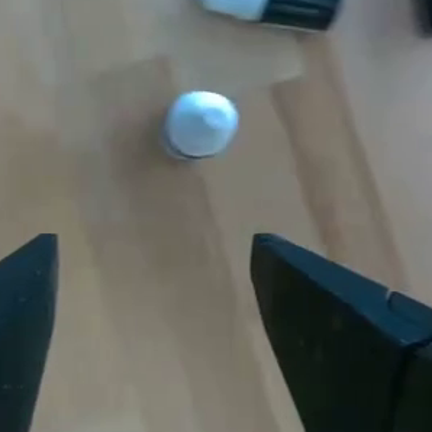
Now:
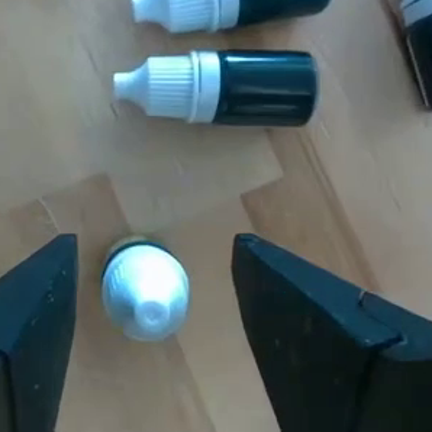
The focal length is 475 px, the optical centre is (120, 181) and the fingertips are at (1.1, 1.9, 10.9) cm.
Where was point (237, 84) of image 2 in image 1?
out of view
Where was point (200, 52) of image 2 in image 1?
out of view
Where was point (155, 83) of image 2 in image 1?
out of view
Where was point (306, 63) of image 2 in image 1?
out of view
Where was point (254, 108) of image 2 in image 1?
[290, 9]
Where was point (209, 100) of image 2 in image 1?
[256, 2]
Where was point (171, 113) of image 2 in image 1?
[225, 10]
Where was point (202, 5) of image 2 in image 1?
out of view
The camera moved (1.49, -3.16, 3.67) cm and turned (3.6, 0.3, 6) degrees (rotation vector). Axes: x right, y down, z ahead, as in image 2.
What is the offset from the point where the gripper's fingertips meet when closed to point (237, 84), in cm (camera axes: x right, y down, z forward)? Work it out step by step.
In image 1: out of view, so can't triangulate
Estimated depth: about 11.1 cm
Right of the camera = (x - centre x) * depth / focal length = (237 - 120) * 11.1 / 475 = 2.7 cm
Down from the camera = (y - centre y) * depth / focal length = (84 - 181) * 11.1 / 475 = -2.3 cm
Offset = (right, down, depth) - fingertips = (2.7, -2.3, 11.1) - (1.1, 1.9, 10.9) = (1.6, -4.2, 0.2) cm
Between the fingers? no
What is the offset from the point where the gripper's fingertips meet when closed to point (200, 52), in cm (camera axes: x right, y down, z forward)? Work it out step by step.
In image 1: out of view, so can't triangulate
Estimated depth: about 11.4 cm
Right of the camera = (x - centre x) * depth / focal length = (200 - 120) * 11.4 / 475 = 1.9 cm
Down from the camera = (y - centre y) * depth / focal length = (52 - 181) * 11.4 / 475 = -3.1 cm
Offset = (right, down, depth) - fingertips = (1.9, -3.1, 11.4) - (1.1, 1.9, 10.9) = (0.8, -5.0, 0.5) cm
Between the fingers? no
